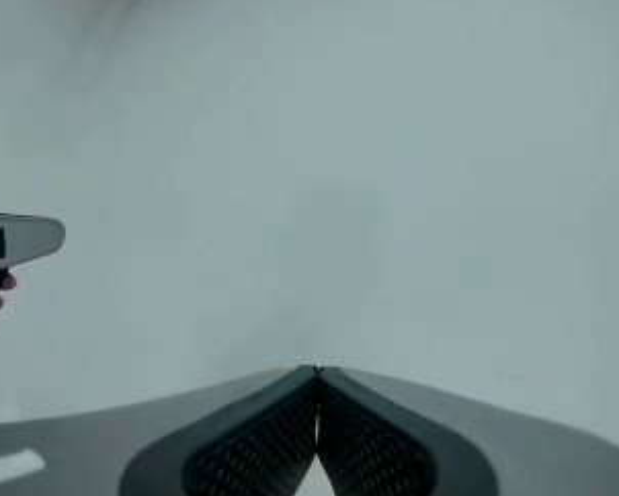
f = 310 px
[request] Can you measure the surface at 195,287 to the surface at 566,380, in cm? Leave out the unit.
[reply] 73.8
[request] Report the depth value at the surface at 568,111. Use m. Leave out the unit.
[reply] 0.468
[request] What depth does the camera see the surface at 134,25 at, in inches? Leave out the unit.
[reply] 43.5
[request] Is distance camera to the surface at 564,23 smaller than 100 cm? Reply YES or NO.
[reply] YES
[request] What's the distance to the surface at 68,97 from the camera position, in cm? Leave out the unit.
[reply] 112.9
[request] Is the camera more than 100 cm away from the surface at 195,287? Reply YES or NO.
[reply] NO
